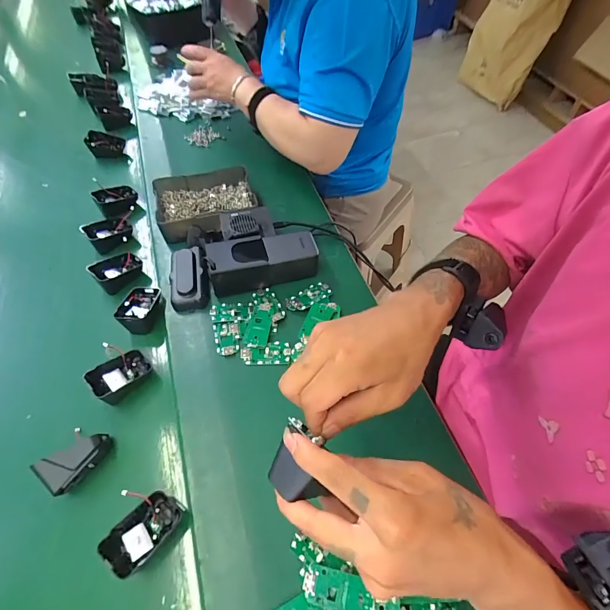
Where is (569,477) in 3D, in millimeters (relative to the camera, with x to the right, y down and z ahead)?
(206, 135, 276)

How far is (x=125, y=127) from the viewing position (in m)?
0.784

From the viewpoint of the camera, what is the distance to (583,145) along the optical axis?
281 millimetres

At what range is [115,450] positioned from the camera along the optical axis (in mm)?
419

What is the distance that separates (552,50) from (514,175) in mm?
2242

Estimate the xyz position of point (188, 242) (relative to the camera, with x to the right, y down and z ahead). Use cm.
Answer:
(-18.5, -10.0, 56.4)

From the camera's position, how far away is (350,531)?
0.211 m

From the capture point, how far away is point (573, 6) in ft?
5.694

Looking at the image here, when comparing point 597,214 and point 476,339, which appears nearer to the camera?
point 597,214

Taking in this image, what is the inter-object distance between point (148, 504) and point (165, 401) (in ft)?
0.423

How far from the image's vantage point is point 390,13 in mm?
504

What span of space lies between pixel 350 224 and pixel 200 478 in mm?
618

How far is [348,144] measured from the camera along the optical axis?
22.91 inches

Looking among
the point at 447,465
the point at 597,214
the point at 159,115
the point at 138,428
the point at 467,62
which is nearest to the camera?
the point at 597,214

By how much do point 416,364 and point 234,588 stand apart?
272 millimetres

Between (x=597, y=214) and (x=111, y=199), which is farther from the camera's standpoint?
(x=111, y=199)

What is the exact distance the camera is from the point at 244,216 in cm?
53.7

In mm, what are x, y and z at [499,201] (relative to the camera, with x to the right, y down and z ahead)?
(207, -110, 375)

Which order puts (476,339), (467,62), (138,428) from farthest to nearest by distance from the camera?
1. (467,62)
2. (138,428)
3. (476,339)

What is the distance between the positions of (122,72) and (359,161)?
2.449ft

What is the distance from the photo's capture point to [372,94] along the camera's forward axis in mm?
547

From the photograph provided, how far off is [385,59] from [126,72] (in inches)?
31.01
